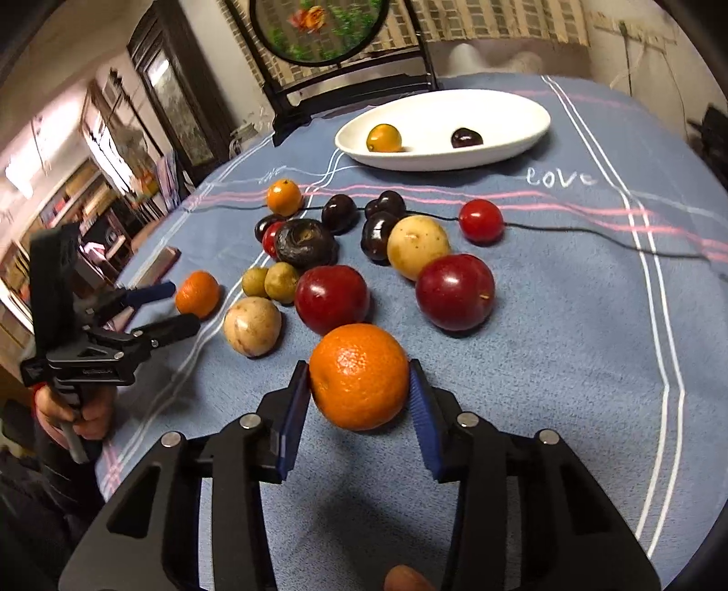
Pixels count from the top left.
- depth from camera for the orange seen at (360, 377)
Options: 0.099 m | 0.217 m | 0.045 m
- 0.099 m
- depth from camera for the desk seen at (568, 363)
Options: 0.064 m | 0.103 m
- 0.103 m
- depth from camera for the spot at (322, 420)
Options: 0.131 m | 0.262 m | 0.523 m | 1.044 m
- 0.131 m
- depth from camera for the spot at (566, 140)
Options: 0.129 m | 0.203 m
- 0.203 m
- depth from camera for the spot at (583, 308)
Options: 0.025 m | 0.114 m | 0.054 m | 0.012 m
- 0.114 m
